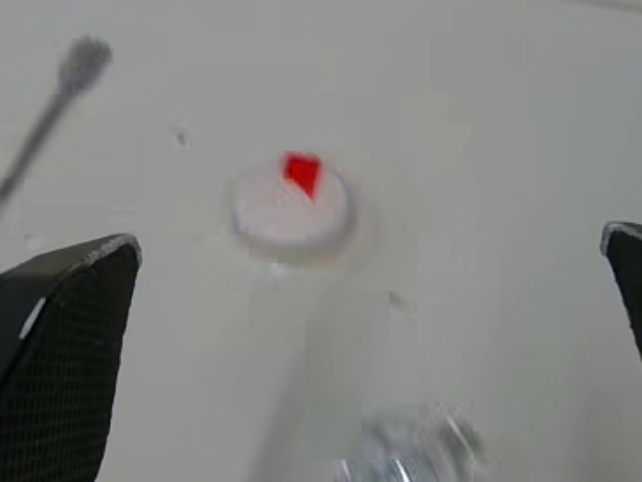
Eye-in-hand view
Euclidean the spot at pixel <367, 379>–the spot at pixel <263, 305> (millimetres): 37
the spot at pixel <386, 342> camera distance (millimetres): 191
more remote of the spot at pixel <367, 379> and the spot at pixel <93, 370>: spot at pixel <367, 379>
